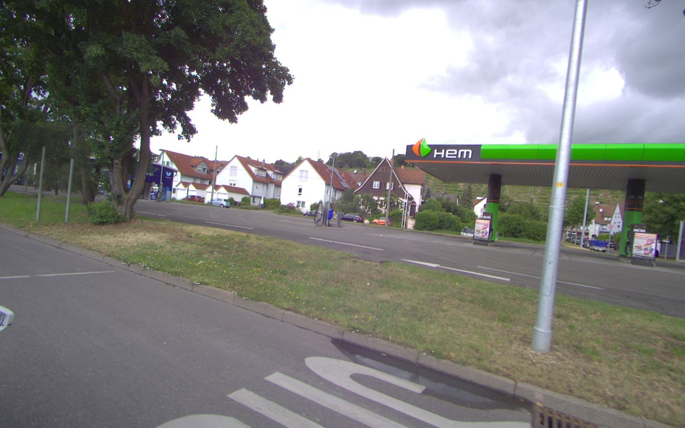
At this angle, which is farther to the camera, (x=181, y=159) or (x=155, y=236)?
(x=181, y=159)

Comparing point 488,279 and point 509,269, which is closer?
point 488,279

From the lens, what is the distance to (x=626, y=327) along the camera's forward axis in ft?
17.0

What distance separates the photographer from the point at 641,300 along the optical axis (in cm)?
781

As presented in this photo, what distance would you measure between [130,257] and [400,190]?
52.8 meters

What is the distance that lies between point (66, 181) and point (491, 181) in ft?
73.3

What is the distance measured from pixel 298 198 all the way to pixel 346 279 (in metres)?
58.8

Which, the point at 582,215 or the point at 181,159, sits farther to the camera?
the point at 181,159

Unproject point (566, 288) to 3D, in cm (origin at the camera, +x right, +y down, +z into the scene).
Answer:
(523, 147, 826)

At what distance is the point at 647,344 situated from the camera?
181 inches

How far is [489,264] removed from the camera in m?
11.1

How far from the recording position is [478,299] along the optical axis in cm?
606

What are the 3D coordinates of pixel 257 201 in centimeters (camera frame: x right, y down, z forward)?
(-1770, -429, 7184)

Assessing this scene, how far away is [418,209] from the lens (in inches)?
2390

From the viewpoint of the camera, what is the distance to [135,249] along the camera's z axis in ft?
27.7

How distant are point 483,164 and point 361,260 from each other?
1499cm

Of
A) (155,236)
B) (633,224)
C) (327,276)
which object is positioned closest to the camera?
(327,276)

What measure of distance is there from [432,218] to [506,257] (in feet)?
126

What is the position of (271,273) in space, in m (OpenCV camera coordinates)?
(-1.47, 0.98, 7.10)

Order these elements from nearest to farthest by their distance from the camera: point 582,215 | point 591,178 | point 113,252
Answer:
point 113,252 < point 591,178 < point 582,215

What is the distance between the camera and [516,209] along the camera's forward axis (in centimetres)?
6084

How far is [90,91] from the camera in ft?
34.2

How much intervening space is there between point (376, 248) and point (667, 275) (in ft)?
35.4
